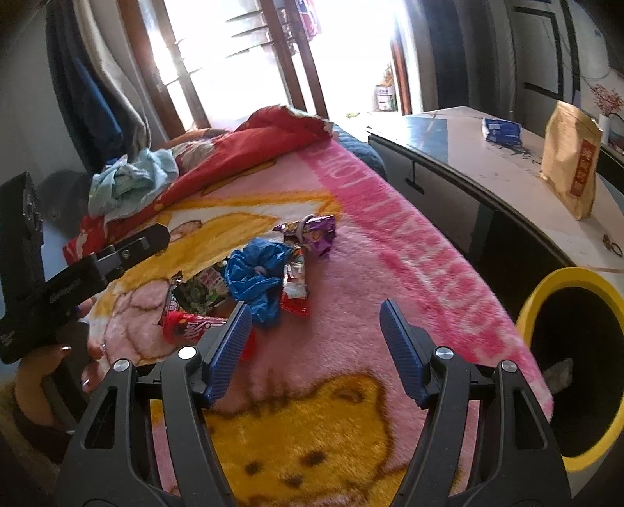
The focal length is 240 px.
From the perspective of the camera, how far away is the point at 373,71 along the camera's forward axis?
2153mm

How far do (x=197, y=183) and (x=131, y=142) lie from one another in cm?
91.1

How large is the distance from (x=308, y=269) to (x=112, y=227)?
51.9 centimetres

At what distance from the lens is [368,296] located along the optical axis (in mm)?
199

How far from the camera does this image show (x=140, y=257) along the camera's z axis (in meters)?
0.12

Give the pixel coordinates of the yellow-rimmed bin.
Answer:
(562,351)

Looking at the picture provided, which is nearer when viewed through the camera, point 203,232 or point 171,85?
point 203,232

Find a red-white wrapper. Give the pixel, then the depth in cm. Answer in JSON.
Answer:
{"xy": [295, 285], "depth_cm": 20.4}

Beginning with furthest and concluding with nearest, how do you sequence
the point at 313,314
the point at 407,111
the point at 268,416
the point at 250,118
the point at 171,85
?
the point at 407,111, the point at 171,85, the point at 250,118, the point at 313,314, the point at 268,416

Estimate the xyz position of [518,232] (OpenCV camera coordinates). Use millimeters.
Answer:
(462, -36, 389)

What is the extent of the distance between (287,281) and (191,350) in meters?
0.14

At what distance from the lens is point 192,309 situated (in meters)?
0.22

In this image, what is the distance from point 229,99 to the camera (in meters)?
1.28

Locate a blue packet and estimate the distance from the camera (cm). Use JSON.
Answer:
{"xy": [501, 131], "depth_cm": 58.1}

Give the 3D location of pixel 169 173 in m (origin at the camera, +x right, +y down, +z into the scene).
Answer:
(-0.344, -0.181, 0.487)

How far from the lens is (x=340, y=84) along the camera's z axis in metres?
2.06

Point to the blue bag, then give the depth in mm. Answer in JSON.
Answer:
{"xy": [257, 273], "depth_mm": 223}

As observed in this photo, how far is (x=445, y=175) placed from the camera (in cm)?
58.3

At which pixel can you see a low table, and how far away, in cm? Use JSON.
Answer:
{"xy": [488, 164], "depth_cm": 52.8}

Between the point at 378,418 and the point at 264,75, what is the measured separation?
1.71 metres

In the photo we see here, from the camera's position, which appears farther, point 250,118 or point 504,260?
point 250,118

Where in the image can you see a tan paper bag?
[569, 156]

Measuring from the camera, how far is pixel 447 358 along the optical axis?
0.223ft
